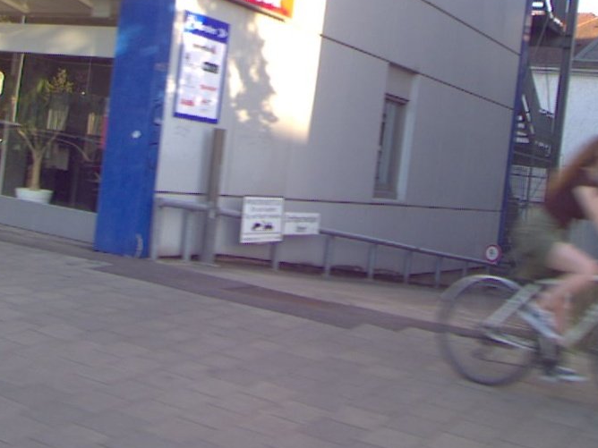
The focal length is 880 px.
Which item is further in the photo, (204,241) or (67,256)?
(204,241)

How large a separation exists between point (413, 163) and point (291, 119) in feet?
14.6

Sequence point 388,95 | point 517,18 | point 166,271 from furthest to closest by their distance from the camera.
point 517,18 → point 388,95 → point 166,271

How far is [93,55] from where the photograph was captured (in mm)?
10483

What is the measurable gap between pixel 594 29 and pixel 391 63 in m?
46.6

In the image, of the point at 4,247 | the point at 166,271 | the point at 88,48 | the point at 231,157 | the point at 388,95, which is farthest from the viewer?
the point at 388,95

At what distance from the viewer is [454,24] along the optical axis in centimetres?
1695

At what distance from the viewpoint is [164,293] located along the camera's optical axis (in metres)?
8.09

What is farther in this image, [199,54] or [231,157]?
[231,157]

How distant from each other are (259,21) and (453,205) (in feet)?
26.4

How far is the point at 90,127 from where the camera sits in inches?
507

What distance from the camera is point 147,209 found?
990cm

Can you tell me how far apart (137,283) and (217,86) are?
3193 mm

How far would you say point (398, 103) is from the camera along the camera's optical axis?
15766mm

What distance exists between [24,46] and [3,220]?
2.18 m

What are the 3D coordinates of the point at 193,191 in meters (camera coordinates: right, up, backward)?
(-1.28, 0.38, -10.63)

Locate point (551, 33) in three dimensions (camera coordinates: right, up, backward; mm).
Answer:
(7507, 5497, -26355)

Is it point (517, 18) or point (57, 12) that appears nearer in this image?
point (57, 12)

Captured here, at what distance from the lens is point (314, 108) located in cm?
1283

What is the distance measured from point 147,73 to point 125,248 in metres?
1.89

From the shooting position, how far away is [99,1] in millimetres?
10487

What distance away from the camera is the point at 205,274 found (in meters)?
9.66

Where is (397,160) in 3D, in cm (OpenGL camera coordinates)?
(176, 112, -1611)
